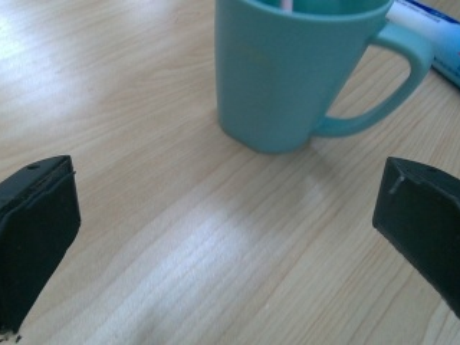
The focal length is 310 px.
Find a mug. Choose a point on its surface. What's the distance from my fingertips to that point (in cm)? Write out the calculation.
Where the fingertips would meet: pixel (234, 178), depth ≈ 11.2 cm
Mug: pixel (291, 52), depth ≈ 14.3 cm
Ahead = object depth - fingertip depth = 14.3 - 11.2 = 3.1 cm
Right of the fingertips ≈ 2.9 cm
Down from the fingertips ≈ -5.7 cm
Distance = sqrt(ahead^2 + right^2 + down^2) = sqrt(3.1^2 + 2.9^2 + (-5.7)^2) = 7.1 cm
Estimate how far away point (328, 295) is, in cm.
16.4
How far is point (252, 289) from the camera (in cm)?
16.4
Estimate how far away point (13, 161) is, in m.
0.20
